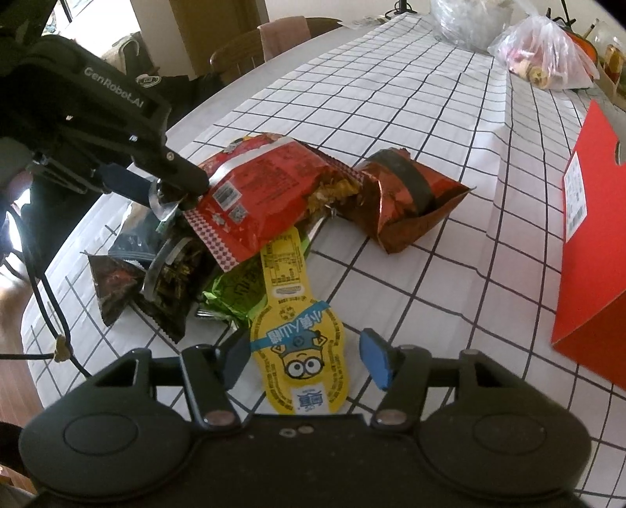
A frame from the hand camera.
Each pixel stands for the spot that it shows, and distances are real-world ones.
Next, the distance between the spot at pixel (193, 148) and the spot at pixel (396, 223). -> 273 millimeters
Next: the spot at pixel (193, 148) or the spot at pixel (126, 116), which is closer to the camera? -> the spot at pixel (126, 116)
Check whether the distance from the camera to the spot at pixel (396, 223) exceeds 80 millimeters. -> yes
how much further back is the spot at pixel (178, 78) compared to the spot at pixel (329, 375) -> 459 millimeters
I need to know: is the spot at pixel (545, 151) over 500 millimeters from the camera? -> no
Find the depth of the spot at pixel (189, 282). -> 183 millimeters
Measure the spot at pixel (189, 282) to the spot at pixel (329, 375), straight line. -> 108 millimeters
